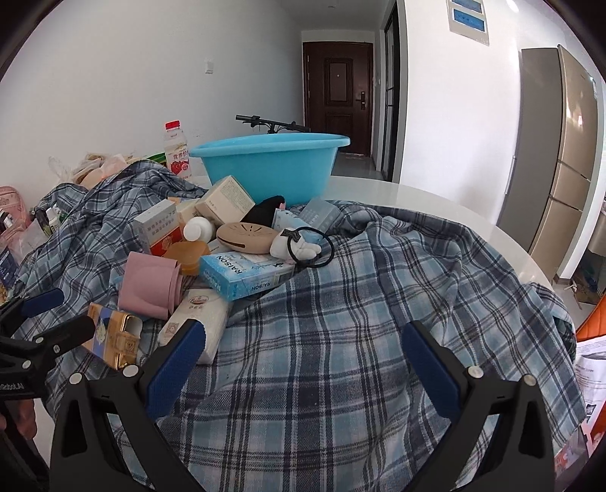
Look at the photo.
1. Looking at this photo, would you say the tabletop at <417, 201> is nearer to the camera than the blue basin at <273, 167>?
no
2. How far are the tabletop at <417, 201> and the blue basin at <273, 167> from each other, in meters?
They're about 0.328 meters apart.
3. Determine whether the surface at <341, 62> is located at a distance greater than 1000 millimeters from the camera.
yes
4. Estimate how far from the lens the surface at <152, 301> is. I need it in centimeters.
18.9 centimeters, roughly.
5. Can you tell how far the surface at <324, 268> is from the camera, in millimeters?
I'd estimate 237 millimeters.
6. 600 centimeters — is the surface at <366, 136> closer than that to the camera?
yes
